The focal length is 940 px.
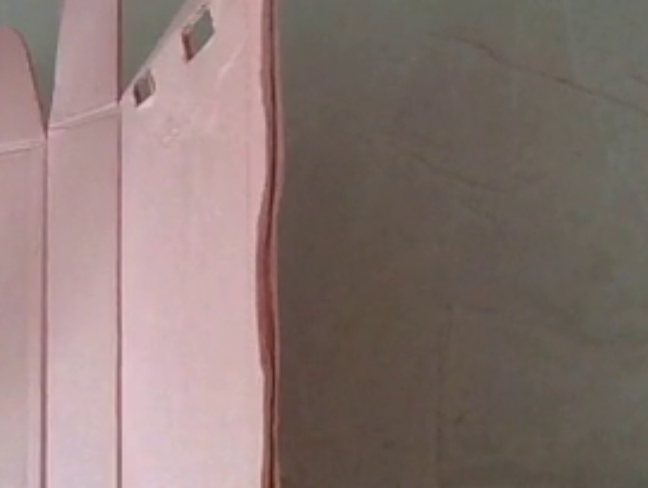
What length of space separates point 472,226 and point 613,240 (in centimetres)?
3.3

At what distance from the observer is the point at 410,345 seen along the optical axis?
0.758 feet

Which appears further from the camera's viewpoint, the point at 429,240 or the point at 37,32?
the point at 37,32

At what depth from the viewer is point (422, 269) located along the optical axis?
235 mm

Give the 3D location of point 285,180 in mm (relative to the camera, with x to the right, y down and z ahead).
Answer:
(-11, -17, 262)

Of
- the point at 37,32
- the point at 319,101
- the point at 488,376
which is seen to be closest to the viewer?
the point at 488,376

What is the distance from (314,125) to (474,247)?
6.1cm

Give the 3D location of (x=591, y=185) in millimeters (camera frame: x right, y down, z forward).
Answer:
(61, -13, 220)

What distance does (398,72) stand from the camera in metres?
0.254

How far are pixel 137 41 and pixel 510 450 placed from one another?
0.177 meters

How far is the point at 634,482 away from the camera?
199 millimetres

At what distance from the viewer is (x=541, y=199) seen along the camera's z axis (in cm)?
22.5

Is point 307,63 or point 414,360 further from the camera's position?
point 307,63

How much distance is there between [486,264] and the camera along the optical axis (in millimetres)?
227

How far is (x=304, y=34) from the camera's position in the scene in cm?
27.2

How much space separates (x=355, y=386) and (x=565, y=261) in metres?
0.059

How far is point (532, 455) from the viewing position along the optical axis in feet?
0.691

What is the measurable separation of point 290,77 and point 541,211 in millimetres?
86

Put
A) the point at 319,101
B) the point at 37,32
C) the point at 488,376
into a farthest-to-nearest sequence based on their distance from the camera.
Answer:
the point at 37,32 > the point at 319,101 > the point at 488,376

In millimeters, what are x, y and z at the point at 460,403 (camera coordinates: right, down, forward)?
(31, 37, 221)

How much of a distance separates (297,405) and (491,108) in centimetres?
8.9

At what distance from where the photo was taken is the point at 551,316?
8.53 inches

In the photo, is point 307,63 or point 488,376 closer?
point 488,376
